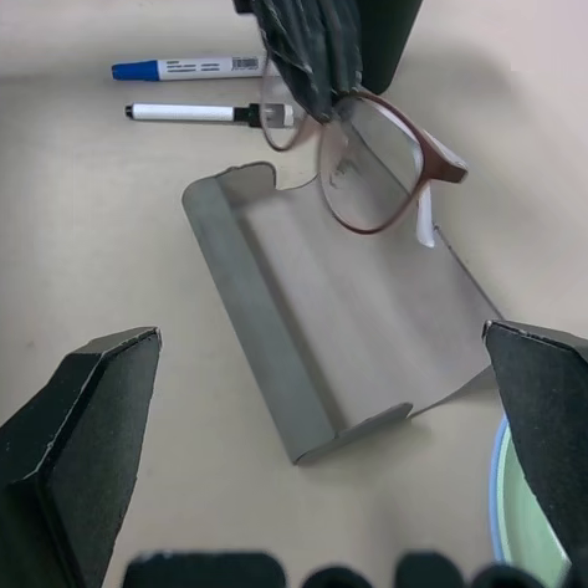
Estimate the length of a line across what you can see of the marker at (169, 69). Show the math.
Actual size ≈ 10.5 cm
Opposite edges: (112, 72), (262, 65)
Size in the image = √((262 - 112)² + (72 - 65)²) = 150 px
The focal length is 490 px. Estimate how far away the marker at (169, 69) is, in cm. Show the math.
Distance = focal length × actual size / size in the image = 490 × 10.5 / 150 = 34.3 cm
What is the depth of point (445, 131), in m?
0.33
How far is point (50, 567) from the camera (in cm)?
6.3
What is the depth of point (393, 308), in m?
0.26
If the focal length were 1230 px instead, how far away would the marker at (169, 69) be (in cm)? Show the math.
Distance = focal length × actual size / size in the image = 1230 × 10.5 / 150 = 86.1 cm
